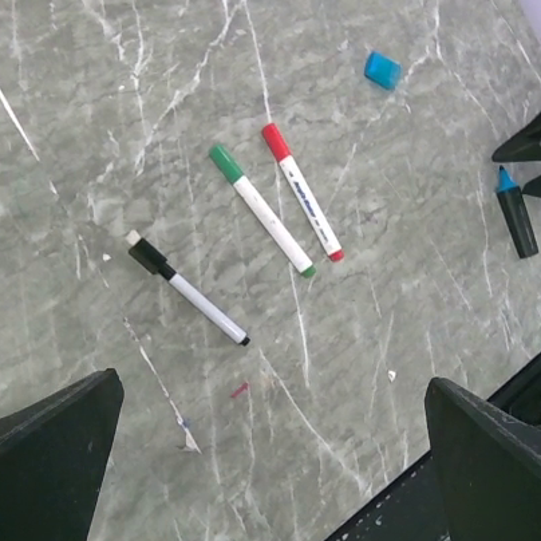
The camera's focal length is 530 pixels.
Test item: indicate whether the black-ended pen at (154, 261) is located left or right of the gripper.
left
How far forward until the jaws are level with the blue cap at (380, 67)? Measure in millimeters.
about 415 mm
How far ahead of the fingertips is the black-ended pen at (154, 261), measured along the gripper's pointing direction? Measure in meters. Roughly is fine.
about 0.18 m
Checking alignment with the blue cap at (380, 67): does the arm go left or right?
right
